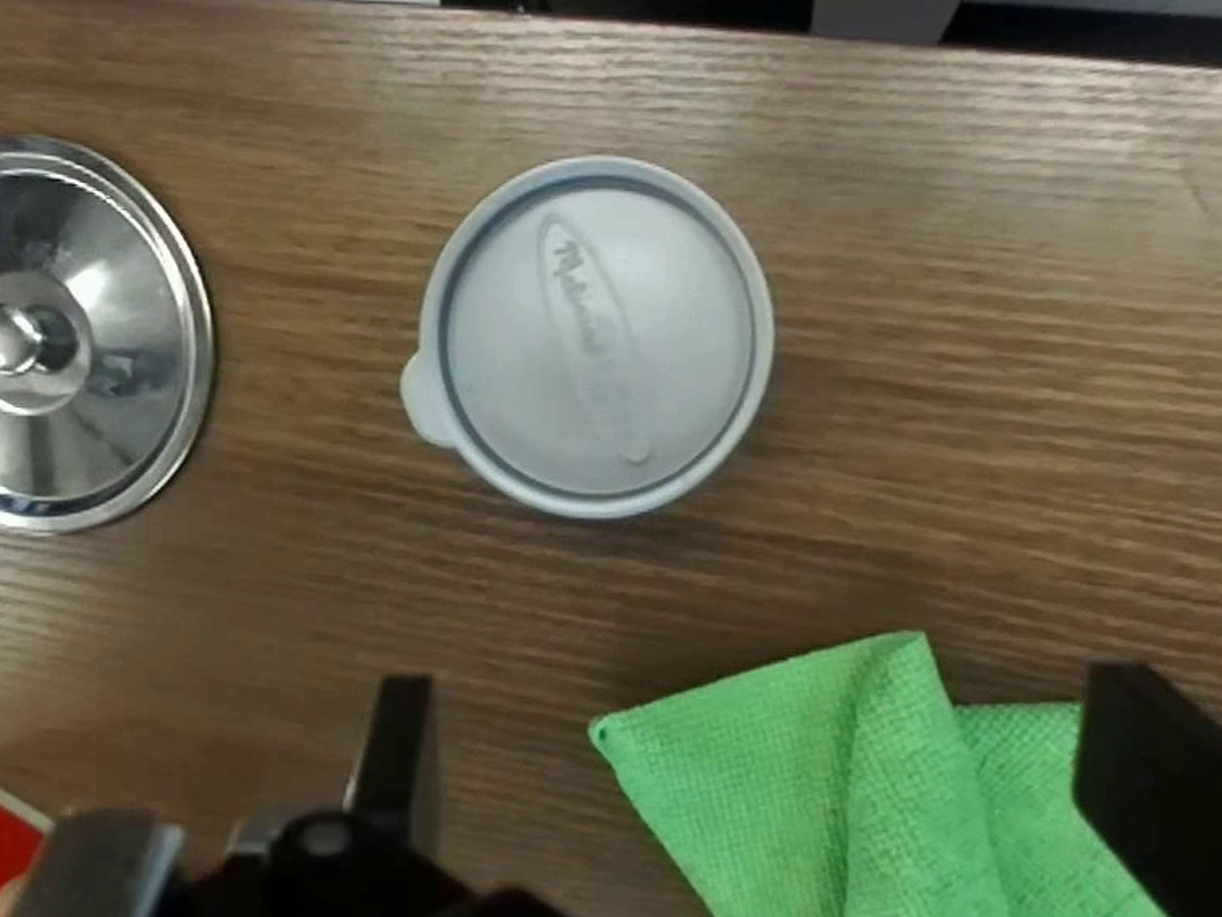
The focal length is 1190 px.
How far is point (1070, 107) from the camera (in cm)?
26.1
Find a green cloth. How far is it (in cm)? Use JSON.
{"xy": [860, 814], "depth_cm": 27.9}
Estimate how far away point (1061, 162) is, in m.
0.263
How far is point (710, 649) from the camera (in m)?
0.298
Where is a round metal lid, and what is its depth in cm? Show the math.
Pixel: (34, 309)
Edge pixels: (34, 138), (34, 531)
Apparent size = 531 − 138 = 393 px
Physical size ≈ 10.2 cm
Distance from the camera = focal length × physical size / apparent size = 1190 × 10.2 / 393 = 30.9 cm
